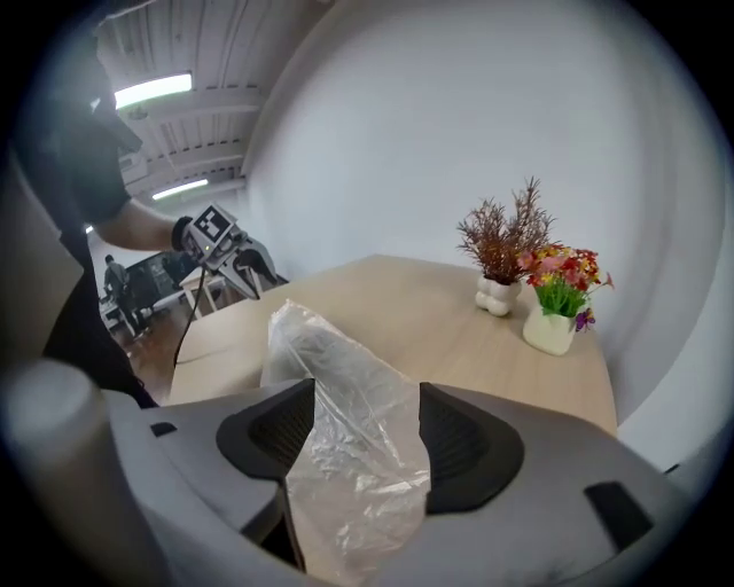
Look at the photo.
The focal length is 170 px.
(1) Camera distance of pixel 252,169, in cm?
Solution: Maybe 242.3 cm.
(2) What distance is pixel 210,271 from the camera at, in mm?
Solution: Depth: 266 mm.
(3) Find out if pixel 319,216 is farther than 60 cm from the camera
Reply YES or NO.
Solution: YES
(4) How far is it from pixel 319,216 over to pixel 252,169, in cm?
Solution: They're about 255.9 cm apart.
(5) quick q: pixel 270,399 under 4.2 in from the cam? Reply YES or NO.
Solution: YES
